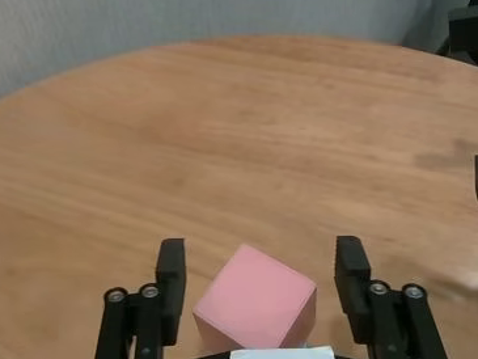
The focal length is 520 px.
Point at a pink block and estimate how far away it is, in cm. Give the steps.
Location: (254, 307)
Edges: (200, 300), (316, 293)
Size in pixels = sqrt((316 - 200)^2 + (300 - 293)^2) = 116 px
Physical size ≈ 3.8 cm
Depth = focal length * physical size / size in pixels = 520 * 3.8 / 116 = 17.0 cm
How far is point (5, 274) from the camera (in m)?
0.289
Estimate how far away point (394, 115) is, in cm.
34.7
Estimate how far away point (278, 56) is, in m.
0.410
